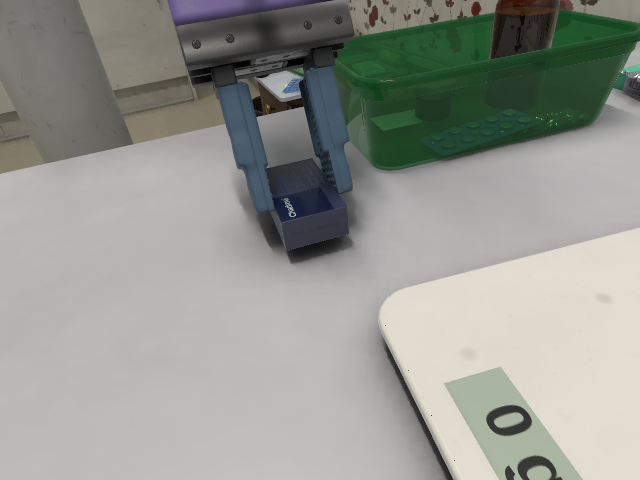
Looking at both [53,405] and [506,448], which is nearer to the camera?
[506,448]

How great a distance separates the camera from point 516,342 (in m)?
0.176

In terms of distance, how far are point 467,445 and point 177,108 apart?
263.2 centimetres

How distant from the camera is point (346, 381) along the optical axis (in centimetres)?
19.0

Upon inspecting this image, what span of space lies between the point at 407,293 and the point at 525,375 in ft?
0.199

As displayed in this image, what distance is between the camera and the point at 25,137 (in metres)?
2.346

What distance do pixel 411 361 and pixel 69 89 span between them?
1.710 feet

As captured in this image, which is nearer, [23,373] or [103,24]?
[23,373]

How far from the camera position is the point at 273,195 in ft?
0.864

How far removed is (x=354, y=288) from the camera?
0.776 feet

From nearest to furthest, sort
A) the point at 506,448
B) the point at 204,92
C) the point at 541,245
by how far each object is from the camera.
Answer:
the point at 506,448 → the point at 541,245 → the point at 204,92

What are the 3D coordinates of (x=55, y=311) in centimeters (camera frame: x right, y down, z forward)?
(-15.2, 4.1, 24.6)

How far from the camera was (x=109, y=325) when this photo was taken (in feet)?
0.763

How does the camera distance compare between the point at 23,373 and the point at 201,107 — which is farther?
the point at 201,107

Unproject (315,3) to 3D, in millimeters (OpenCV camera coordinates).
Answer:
(-2, -130, 235)

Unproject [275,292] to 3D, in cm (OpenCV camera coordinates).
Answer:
(-2.5, 2.9, 24.0)

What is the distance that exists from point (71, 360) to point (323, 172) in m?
0.177

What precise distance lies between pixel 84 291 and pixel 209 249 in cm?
7.7

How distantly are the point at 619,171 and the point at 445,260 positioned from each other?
164 mm

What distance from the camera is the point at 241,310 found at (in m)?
0.232

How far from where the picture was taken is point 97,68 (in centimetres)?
53.1

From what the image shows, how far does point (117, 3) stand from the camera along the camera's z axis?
2.164 m

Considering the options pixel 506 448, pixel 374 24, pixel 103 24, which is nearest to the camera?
pixel 506 448
